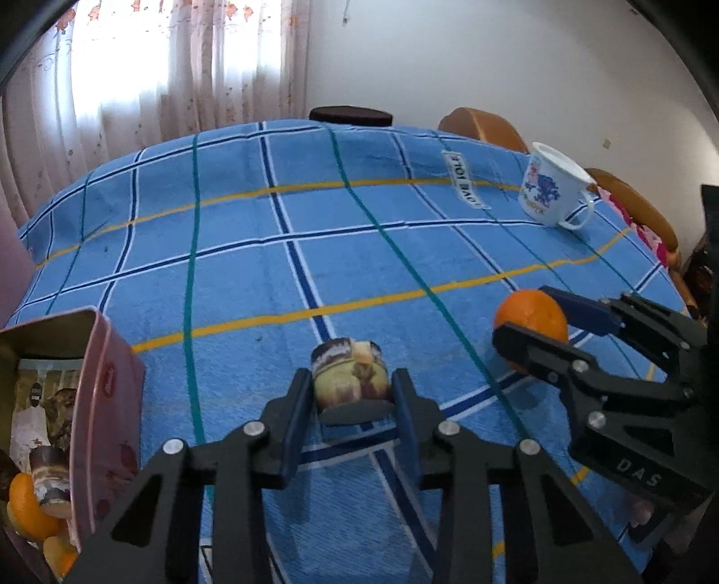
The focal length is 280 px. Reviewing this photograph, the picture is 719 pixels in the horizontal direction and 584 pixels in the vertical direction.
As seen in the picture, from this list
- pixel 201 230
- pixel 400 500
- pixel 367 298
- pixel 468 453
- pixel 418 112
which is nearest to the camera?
pixel 468 453

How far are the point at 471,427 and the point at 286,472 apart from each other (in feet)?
0.32

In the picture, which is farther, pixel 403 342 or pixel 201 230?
pixel 201 230

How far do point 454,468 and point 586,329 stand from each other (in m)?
0.12

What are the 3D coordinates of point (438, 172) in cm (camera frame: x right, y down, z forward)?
(10.6, -16.4, 29.5)

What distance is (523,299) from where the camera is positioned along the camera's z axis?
0.12 metres

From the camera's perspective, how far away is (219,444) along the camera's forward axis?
0.234ft

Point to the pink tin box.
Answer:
[110, 404]

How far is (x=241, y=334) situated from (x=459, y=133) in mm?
1583

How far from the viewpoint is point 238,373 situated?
0.424 feet

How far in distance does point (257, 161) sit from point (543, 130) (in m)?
2.63

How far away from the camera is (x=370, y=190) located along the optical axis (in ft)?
0.88

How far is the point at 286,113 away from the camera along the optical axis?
5.458 feet

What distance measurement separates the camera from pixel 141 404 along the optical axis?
10.8 centimetres

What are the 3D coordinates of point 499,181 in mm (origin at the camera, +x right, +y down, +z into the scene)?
(213, -182, 325)

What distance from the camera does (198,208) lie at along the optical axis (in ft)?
0.74

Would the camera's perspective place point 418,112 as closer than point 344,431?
No

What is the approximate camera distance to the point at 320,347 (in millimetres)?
119
